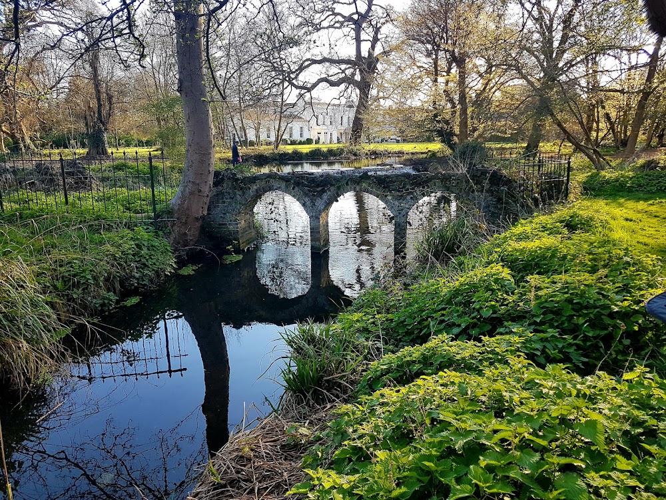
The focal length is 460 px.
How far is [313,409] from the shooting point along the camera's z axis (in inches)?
174

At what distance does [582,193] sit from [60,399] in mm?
11395

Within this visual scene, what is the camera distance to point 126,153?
81.2 feet

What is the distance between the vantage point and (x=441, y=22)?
17.5 meters

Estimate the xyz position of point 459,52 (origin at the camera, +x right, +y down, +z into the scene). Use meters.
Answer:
(4.79, -7.49, 17.52)

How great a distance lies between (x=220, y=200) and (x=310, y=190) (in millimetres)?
2693

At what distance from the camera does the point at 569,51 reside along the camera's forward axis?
1452 centimetres

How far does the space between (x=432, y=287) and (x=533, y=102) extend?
11.4 metres

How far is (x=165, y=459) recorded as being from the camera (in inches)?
201

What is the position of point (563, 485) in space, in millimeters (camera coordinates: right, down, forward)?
(874, 892, 1755)

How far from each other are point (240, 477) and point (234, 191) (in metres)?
10.8

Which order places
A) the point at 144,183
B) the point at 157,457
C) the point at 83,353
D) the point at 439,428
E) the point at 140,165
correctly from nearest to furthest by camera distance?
the point at 439,428 < the point at 157,457 < the point at 83,353 < the point at 144,183 < the point at 140,165

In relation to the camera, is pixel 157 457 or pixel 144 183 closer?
pixel 157 457

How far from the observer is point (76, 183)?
14828 mm

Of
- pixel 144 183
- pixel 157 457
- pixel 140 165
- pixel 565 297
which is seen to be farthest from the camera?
pixel 140 165

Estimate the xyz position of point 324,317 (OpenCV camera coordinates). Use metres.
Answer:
(-0.18, 1.35, 9.34)

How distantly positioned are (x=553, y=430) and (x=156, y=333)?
7.79 m

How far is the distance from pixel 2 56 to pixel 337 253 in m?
9.69

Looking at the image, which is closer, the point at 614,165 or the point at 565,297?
the point at 565,297

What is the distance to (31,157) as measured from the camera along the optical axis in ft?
54.5

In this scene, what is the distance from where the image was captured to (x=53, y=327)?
679 centimetres

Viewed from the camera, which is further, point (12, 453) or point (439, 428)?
point (12, 453)

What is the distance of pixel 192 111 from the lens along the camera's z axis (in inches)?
476
